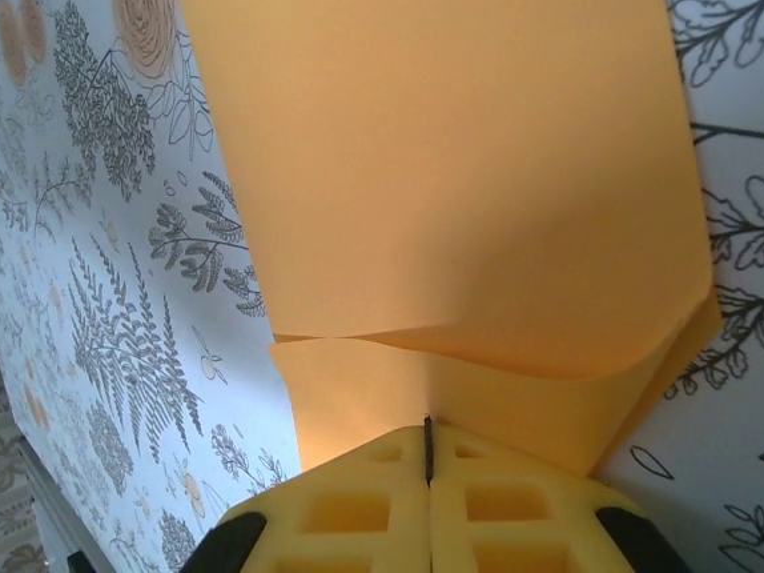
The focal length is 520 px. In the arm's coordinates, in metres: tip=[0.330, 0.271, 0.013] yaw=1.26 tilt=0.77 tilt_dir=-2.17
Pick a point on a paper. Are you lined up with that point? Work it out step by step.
Paper: pixel (450, 112)
Going straight down, the gripper lands at: (437, 446)
Error right in the image ≈ 0.005 m
Error up in the image ≈ 0.058 m
Image right, in the arm's axes = (cos(yaw), sin(yaw)) = (cos(1.26), sin(1.26)) = (0.306, 0.952)
Image up, in the arm's axes = (-sin(yaw), cos(yaw)) = (-0.952, 0.306)
Move = error right · image right + error up · image up = 0.005 · (0.306, 0.952) + 0.058 · (-0.952, 0.306) = (-0.054, 0.023) m
Target = tip + move = (0.330, 0.271) + (-0.054, 0.023) = (0.276, 0.294) m
Distance to move = √((-0.054)² + 0.023²) = 0.059 m
Lined up (within 0.02 m)? 0.059 ≥ 0.02, so no
